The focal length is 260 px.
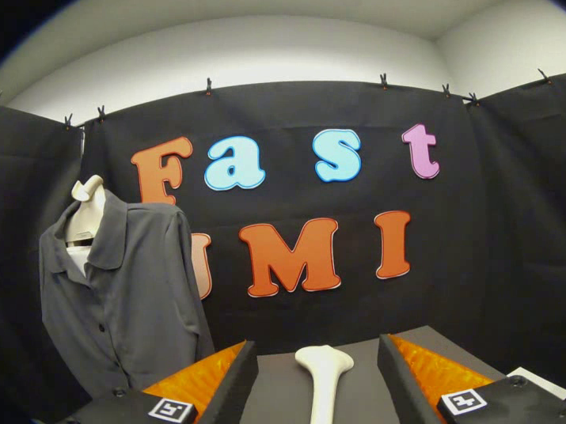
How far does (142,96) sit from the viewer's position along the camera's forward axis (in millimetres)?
1004

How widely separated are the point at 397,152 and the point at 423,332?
82.1cm

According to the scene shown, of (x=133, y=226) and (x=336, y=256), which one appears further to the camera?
(x=336, y=256)

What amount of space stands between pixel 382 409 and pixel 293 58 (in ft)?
4.97

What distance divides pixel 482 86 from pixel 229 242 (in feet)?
5.92

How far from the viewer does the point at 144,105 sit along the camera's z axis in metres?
0.97

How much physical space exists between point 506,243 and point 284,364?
3.772 ft

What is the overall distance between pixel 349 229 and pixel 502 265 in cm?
82.9

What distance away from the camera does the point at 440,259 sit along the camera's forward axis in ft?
3.18

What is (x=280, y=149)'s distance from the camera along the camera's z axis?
99.3 cm

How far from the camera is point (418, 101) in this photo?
1.00m

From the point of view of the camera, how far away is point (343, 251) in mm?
973

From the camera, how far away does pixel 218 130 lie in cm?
99.2

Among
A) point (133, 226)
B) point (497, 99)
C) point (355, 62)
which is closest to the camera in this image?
point (133, 226)

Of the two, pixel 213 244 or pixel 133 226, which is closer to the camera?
pixel 133 226

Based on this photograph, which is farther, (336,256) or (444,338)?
(336,256)

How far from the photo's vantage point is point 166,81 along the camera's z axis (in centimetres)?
102.3

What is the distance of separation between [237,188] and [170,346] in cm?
71.5

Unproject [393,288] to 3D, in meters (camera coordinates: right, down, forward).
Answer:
(0.464, 0.371, 0.968)

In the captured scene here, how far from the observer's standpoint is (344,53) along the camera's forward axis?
3.601 ft

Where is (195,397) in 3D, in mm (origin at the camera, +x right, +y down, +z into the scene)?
(-41, 86, 73)

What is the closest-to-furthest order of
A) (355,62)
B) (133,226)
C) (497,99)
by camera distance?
(133,226) → (497,99) → (355,62)

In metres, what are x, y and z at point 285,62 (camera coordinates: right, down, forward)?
(-0.019, -0.869, 1.066)
